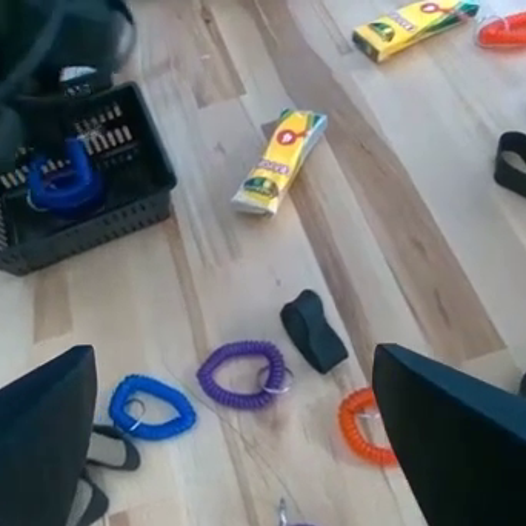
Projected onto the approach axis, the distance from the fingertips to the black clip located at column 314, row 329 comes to 0.18m.
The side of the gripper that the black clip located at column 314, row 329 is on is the right.
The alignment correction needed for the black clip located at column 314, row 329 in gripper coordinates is 0.06m right and 0.08m down.
